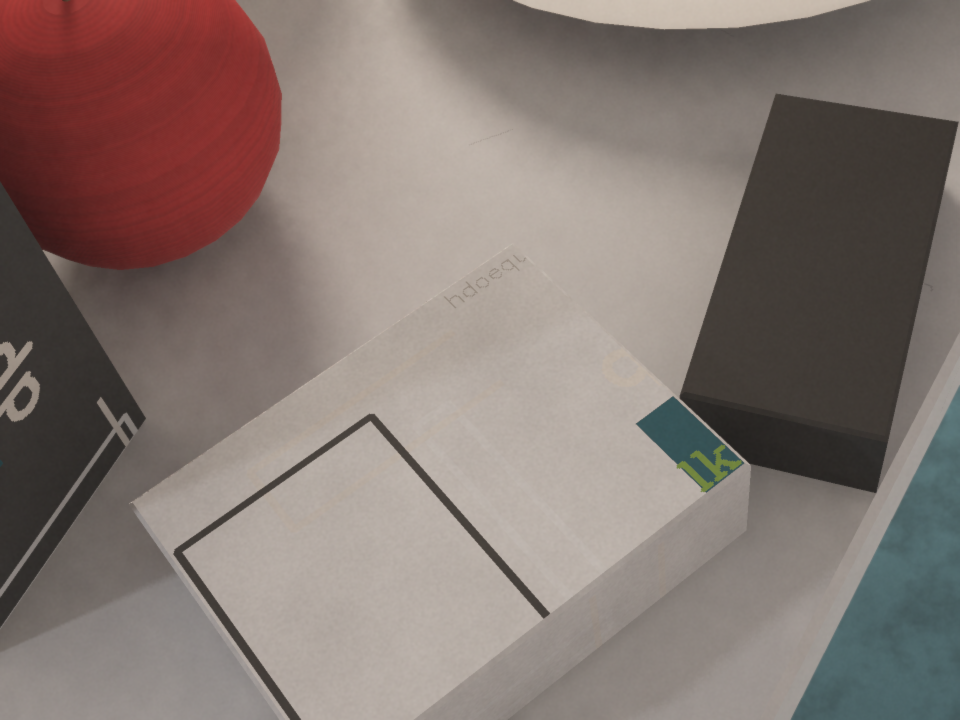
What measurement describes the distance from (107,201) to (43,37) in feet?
0.114

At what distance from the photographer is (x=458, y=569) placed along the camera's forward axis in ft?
0.789

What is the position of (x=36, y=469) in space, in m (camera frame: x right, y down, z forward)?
(-0.087, 0.021, 0.269)

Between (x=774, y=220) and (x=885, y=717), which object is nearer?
(x=774, y=220)

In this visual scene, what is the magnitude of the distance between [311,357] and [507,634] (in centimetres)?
9.5

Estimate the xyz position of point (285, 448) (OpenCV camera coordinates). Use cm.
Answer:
(-3.7, 1.7, 25.9)

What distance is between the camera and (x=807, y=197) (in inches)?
11.21

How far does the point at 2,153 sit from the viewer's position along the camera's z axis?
0.919ft

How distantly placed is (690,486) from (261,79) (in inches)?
5.08

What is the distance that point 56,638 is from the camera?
0.273 meters

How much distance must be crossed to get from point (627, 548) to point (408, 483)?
4.2cm

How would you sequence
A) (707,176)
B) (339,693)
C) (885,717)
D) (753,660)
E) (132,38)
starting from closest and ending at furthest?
1. (339,693)
2. (753,660)
3. (132,38)
4. (707,176)
5. (885,717)

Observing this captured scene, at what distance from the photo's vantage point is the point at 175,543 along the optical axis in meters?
0.250

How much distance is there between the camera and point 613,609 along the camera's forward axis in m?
0.249

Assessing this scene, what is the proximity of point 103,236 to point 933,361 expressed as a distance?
6.86 inches

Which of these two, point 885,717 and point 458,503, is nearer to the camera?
point 458,503

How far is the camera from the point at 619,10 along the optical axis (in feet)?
1.076

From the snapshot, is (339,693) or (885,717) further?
(885,717)

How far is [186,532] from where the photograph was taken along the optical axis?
0.825 feet

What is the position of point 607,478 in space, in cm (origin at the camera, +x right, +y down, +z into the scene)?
(2.3, 2.1, 24.7)

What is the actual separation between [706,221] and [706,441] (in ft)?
0.257

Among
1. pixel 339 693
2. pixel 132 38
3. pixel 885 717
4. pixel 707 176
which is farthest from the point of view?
pixel 885 717

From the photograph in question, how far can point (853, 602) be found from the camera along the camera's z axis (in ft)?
3.290
